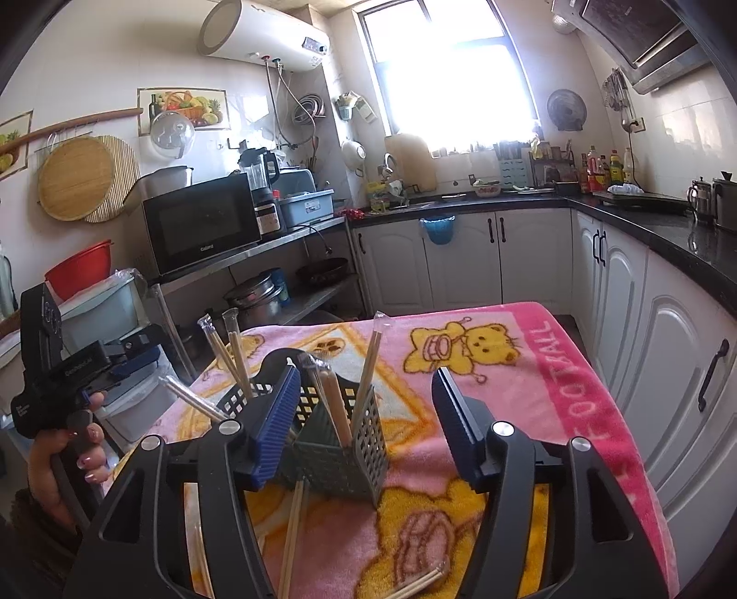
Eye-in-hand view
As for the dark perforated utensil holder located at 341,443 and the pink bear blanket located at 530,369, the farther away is the pink bear blanket.
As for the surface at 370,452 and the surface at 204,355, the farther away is the surface at 204,355.
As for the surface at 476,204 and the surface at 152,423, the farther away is the surface at 476,204.
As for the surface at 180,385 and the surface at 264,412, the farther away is the surface at 180,385.
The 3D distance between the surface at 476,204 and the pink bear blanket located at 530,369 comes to 113.1 centimetres.
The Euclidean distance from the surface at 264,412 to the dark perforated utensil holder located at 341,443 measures 14.5 centimetres.
